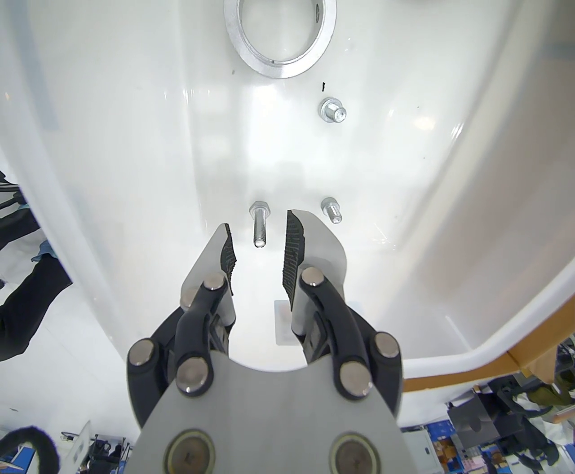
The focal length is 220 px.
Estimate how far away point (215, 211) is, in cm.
16.1
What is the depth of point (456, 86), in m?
0.12
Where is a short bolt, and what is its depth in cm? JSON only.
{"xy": [330, 210], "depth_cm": 15.2}
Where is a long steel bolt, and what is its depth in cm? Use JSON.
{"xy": [259, 224], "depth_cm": 14.3}
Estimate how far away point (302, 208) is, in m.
0.16
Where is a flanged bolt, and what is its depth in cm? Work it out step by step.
Pixel: (332, 110)
Edges: (332, 97), (332, 122)
Size in the image = 122 - 97 = 25 px
Actual size ≈ 1.4 cm
Depth = focal length × actual size / size in the image = 220 × 1.4 / 25 = 12.3 cm
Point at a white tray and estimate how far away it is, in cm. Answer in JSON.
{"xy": [454, 188], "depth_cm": 15.6}
